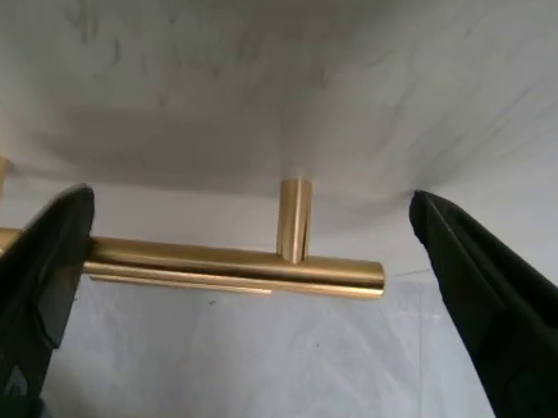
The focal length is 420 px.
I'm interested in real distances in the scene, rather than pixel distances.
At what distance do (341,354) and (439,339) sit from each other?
0.428ft

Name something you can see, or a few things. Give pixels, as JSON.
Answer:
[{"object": "brass bar handle", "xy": [124, 251]}]

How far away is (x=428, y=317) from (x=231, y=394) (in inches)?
10.72

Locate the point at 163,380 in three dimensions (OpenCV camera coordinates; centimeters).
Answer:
(-14.4, 21.3, 50.2)

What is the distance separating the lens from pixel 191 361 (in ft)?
1.679

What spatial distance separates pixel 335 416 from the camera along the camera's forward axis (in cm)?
52.4

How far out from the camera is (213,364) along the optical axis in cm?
51.5

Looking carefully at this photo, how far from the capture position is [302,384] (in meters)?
0.526

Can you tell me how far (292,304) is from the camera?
54.1 centimetres

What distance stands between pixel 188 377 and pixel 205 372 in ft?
0.071

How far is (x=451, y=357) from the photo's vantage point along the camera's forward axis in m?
0.563

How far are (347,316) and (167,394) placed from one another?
0.248 m

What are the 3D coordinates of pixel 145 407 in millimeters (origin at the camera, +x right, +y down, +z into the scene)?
(-163, 244, 492)

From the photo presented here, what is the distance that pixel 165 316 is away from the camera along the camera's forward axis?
51.4 cm

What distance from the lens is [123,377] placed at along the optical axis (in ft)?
1.623
